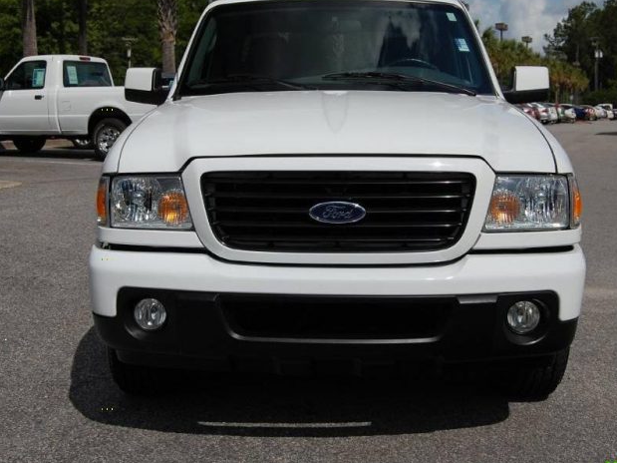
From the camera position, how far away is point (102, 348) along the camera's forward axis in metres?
4.64

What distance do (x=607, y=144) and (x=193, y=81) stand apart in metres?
25.4

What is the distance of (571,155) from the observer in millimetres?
22014

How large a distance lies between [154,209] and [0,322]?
229 cm

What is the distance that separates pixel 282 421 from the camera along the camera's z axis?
142 inches

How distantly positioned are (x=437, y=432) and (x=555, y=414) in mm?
562

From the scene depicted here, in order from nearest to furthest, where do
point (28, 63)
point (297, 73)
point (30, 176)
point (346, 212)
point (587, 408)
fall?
1. point (346, 212)
2. point (587, 408)
3. point (297, 73)
4. point (30, 176)
5. point (28, 63)

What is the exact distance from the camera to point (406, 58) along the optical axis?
15.2 ft

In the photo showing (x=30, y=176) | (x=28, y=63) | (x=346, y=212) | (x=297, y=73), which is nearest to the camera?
(x=346, y=212)

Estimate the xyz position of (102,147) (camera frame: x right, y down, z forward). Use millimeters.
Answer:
(-3914, -1598, 16995)

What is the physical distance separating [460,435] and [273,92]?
176 cm

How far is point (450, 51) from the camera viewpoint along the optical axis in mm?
4738

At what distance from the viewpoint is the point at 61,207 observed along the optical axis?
33.5 ft

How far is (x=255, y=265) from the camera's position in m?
3.18

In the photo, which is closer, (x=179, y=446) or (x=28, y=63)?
(x=179, y=446)

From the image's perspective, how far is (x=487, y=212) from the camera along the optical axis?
10.6ft

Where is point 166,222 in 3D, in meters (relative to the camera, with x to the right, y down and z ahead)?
(-0.52, -0.03, 3.29)

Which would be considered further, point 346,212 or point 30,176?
point 30,176

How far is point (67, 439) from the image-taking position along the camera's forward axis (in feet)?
11.3

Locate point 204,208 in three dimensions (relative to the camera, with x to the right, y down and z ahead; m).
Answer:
(-0.37, -0.08, 3.23)

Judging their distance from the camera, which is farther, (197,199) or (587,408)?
(587,408)

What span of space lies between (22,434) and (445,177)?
74.1 inches

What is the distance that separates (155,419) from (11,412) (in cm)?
61
